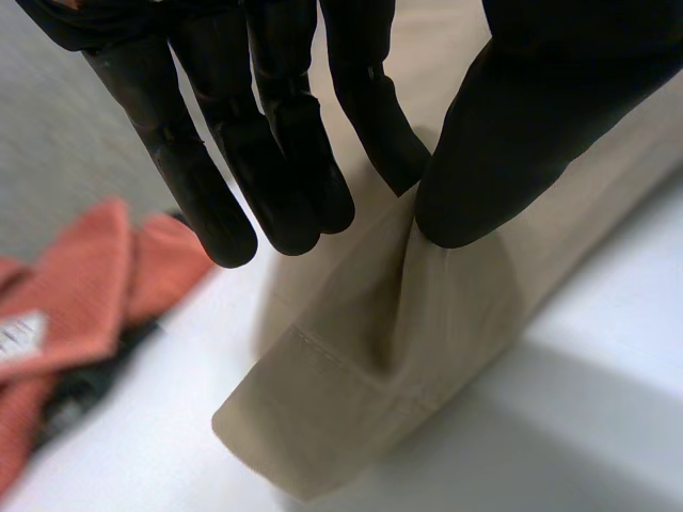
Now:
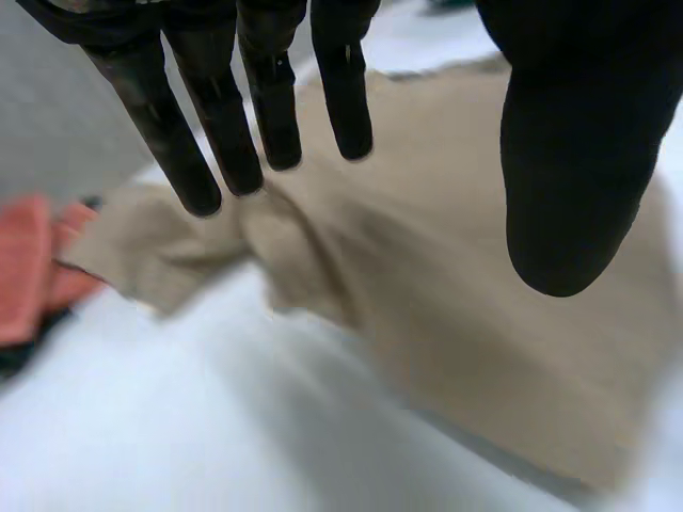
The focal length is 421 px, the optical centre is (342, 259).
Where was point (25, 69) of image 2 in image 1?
[105, 90]
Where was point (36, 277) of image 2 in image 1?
[116, 283]
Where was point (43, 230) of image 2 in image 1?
[123, 233]
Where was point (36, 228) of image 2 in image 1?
[116, 232]
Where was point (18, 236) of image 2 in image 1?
[97, 242]
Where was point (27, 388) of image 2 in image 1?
[107, 420]
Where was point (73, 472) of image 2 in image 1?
out of view
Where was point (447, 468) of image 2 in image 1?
out of view
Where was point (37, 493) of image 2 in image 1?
out of view
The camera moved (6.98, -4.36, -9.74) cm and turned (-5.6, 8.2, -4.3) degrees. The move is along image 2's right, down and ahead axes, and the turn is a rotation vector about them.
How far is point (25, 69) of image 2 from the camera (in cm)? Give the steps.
Same point in image 1: (105, 90)
Lens distortion: small
Corrected for the turn = (105, 90) rotated by (5.6, -8.2, 4.3) degrees = (20, -3)
Parallax in y = -3 - 69 = -72 px
Pixels from centre = -3 - 259 = -262 px
Depth = (focal length * move down - pixels from centre * move ahead) / parallax = (421 * (-4.36) - (-262) * (-9.74)) / (-72) = (-1835.56 - 2551.88) / (-72) = -4387.44 / (-72) = 60.9 cm
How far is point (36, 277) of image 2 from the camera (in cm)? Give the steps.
Same point in image 1: (116, 283)
Lens distortion: small
Corrected for the turn = (116, 283) rotated by (5.6, -8.2, 4.3) degrees = (31, 221)
Parallax in y = 221 - 277 = -56 px
Pixels from centre = 221 - 259 = -38 px
Depth = (focal length * move down - pixels from centre * move ahead) / parallax = (421 * (-4.36) - (-38) * (-9.74)) / (-56) = (-1835.56 - 370.12) / (-56) = -2205.68 / (-56) = 39.4 cm
